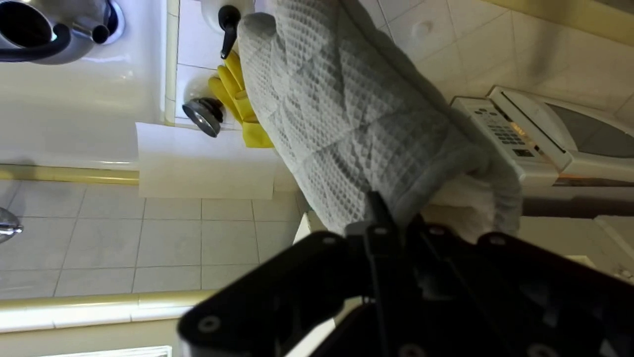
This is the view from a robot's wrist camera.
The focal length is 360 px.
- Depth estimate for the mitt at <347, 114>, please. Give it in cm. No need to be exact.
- The mitt at <347, 114> sits about 17 cm away.
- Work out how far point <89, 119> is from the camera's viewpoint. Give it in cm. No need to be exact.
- 76 cm, roughly.
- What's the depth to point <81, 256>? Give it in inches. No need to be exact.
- The camera is 24 in from point <81, 256>.
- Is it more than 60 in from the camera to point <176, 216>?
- nope
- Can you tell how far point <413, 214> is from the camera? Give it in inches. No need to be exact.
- Looks like 6 in.
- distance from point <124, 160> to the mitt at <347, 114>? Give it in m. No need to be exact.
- Just about 0.69 m.
